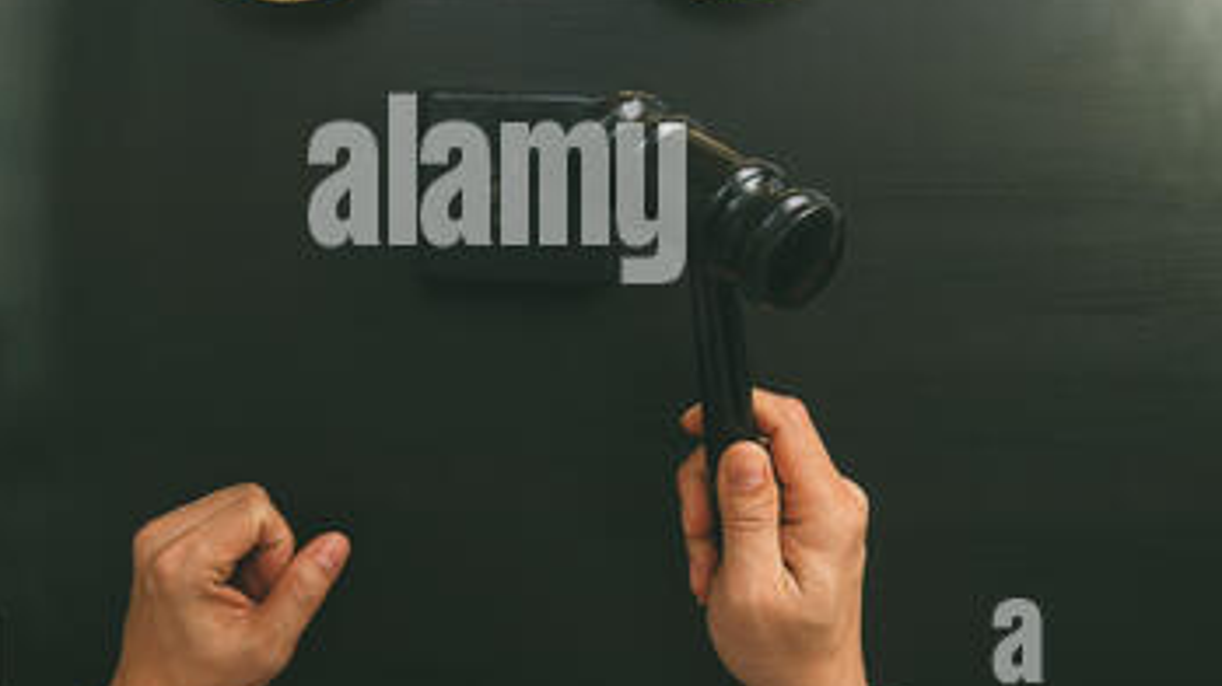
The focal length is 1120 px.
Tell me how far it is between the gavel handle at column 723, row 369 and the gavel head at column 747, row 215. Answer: Somewhere around 8.0cm.
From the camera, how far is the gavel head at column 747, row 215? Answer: 43.5cm.
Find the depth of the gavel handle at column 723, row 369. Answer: About 48.1cm from the camera.
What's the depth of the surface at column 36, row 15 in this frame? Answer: About 53.4cm from the camera.
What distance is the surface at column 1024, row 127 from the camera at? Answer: 54.3cm or so.
